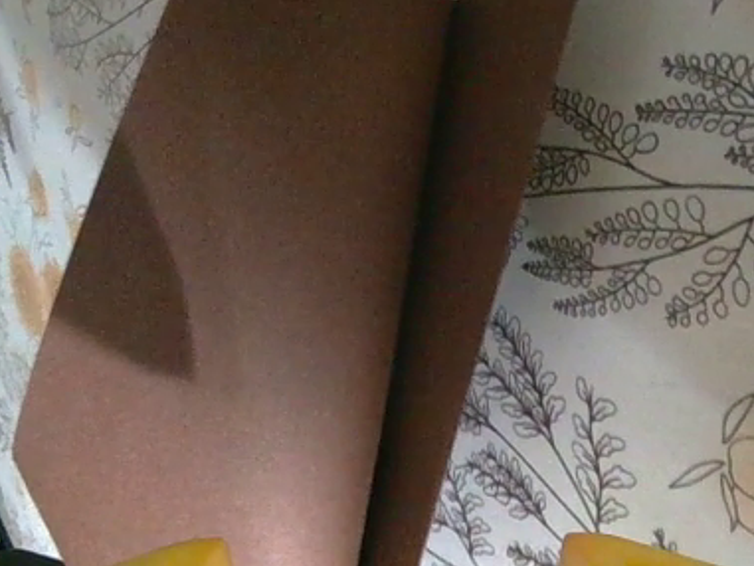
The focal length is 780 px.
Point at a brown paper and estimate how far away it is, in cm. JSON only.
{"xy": [212, 378], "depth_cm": 10.4}
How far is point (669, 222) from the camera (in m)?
0.100
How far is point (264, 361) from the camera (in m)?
0.103
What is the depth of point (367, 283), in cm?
10.4
